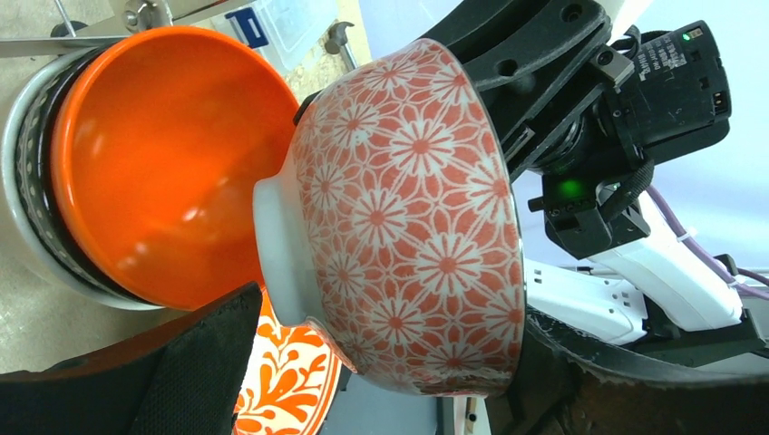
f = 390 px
From the fingertips, the distance to the white bowl at (20,242) comes to 12 cm.
The orange bowl at (174,131) sits 12 cm from the gripper's fingertips.
Straight-line range from the fingertips to the dark patterned bowl at (33,147): 12 cm.
